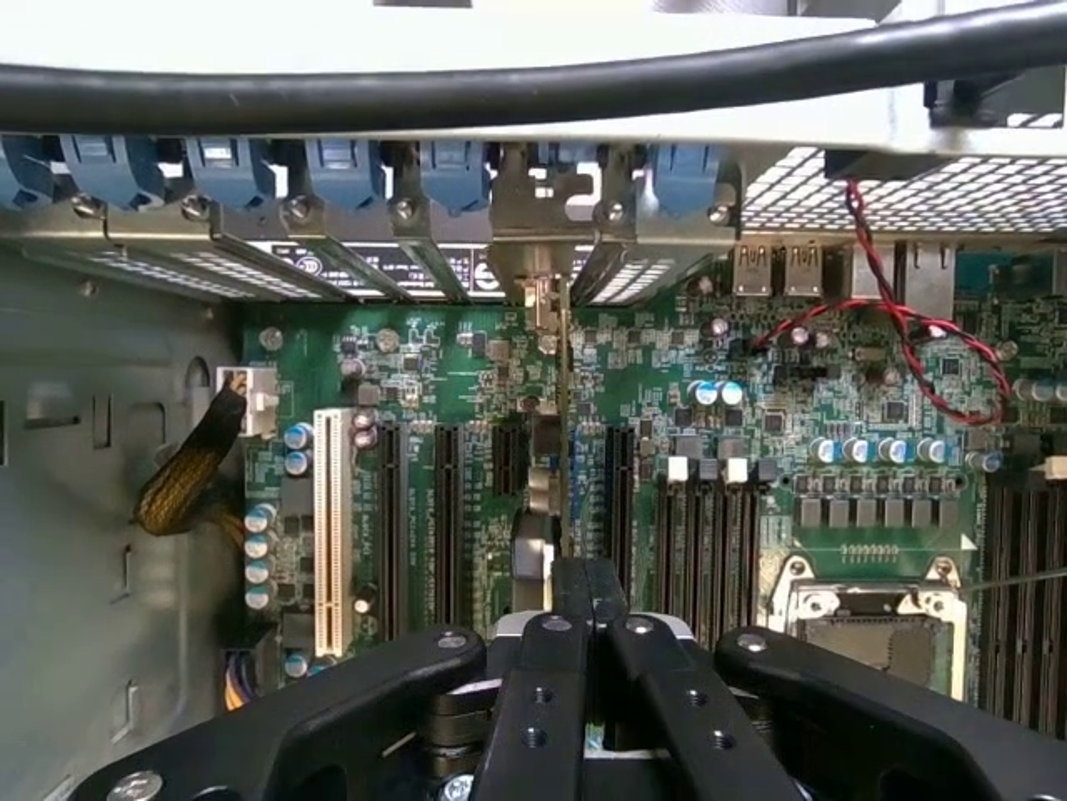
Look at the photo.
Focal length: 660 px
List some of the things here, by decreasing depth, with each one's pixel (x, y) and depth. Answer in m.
- black memory slot: [696, 606]; 0.240 m
- black memory slot: [997, 536]; 0.240 m
- black memory slot: [721, 568]; 0.240 m
- black memory slot: [666, 513]; 0.239 m
- black memory slot: [747, 499]; 0.237 m
- black memory slot: [392, 544]; 0.235 m
- black memory slot: [449, 438]; 0.232 m
- black memory slot: [619, 439]; 0.231 m
- white expansion slot: [332, 428]; 0.224 m
- green motherboard: [711, 468]; 0.223 m
- blue plastic clip: [549, 154]; 0.122 m
- blue plastic clip: [684, 179]; 0.115 m
- blue plastic clip: [455, 176]; 0.114 m
- blue plastic clip: [347, 174]; 0.114 m
- blue plastic clip: [237, 174]; 0.113 m
- blue plastic clip: [124, 172]; 0.112 m

